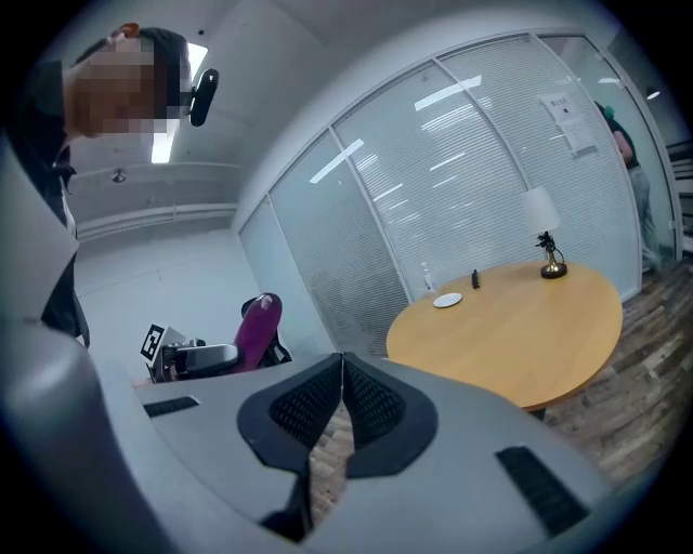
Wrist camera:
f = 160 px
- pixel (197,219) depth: 84 in
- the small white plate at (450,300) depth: 30 in
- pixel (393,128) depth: 39 in
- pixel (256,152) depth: 72 in
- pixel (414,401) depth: 2 in
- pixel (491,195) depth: 32 in
